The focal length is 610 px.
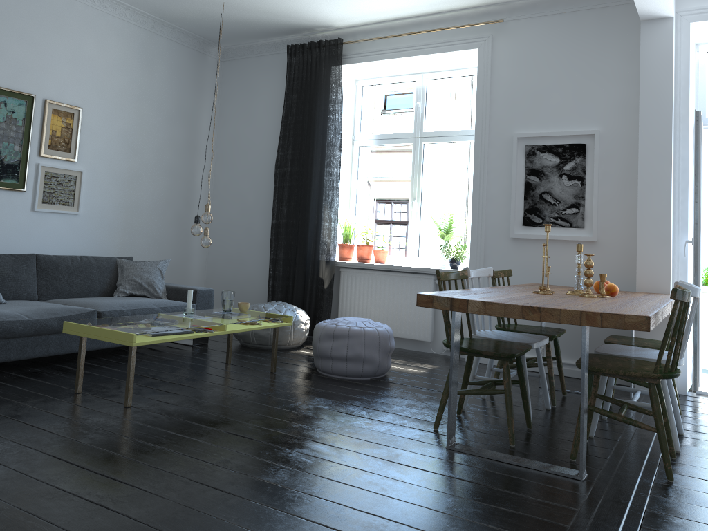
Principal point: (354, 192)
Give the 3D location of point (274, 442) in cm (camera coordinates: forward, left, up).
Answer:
(280, 37, -115)

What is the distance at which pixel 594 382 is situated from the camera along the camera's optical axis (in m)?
3.07

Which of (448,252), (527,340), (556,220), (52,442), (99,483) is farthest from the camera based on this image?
(448,252)

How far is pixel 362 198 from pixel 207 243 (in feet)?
9.05

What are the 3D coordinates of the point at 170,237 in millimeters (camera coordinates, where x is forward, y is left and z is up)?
(6439, 1941, -471)

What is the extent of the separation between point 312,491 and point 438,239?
12.8 feet

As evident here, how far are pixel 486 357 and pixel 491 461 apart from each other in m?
0.53

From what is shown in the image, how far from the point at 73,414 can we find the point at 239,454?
1.01 metres

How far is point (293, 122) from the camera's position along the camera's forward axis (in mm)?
6287

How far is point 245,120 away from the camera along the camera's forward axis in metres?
6.83

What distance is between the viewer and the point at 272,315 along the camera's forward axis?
9157mm

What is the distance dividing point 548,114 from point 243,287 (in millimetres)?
3616

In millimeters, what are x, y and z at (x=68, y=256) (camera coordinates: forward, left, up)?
(5057, 2369, -525)

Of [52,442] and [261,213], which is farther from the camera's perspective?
[261,213]

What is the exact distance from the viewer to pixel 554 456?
2.85 m

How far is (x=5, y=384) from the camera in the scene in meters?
3.56

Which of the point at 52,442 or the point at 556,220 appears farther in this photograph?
the point at 556,220

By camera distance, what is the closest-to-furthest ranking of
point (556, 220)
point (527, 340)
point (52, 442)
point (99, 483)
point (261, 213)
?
1. point (99, 483)
2. point (52, 442)
3. point (527, 340)
4. point (556, 220)
5. point (261, 213)

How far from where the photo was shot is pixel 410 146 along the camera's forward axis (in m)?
6.28

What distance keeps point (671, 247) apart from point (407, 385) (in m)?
2.13

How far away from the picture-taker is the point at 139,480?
2.29 metres

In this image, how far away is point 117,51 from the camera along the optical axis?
587 centimetres

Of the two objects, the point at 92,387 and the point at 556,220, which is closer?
the point at 92,387
